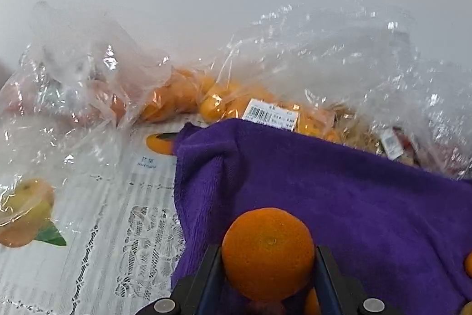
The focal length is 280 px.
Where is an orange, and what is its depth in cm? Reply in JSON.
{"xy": [268, 250], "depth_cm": 10.9}
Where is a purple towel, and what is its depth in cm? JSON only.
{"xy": [400, 227], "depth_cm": 25.2}
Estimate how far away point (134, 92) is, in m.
0.236
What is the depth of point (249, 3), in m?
0.311
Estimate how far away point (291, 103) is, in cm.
31.5
